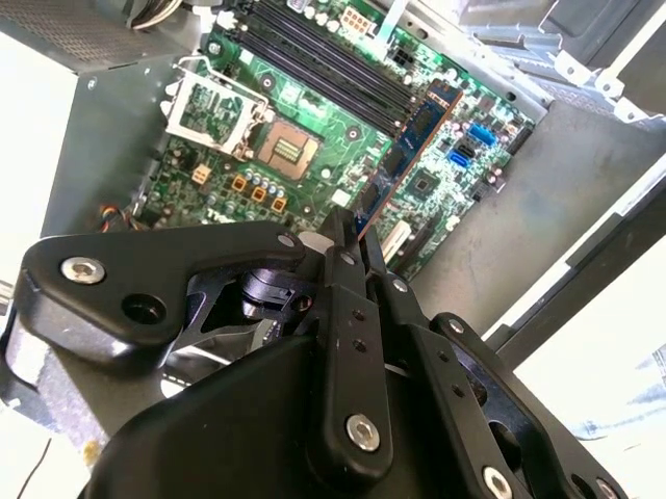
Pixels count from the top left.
- What's the depth to the point at (94,112)? I need it in cm.
- 20.4 centimeters
- The point at (46,423) or the point at (325,123): which one is farther away from the camera?
- the point at (325,123)
- how far between the point at (94,112) and the point at (46,423)
I need it in cm.
- 17.6 centimeters
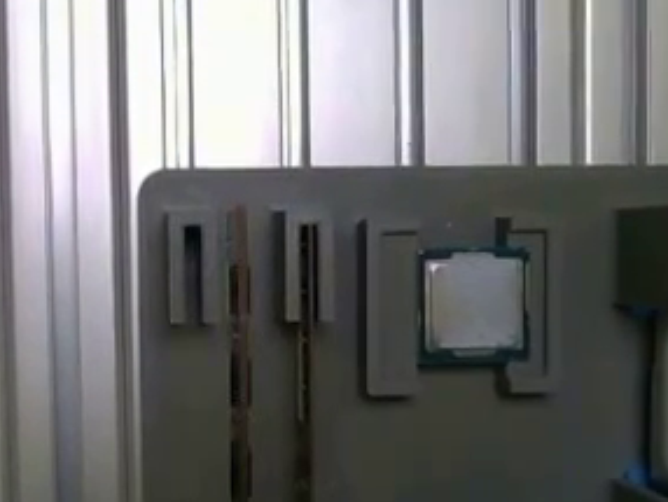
- What's the depth to the point at (323,122)? I need it in cm.
- 31.6 centimeters
- how far between the point at (258,374) and the point at (12,101)
I need it in cm.
- 12.2 centimeters
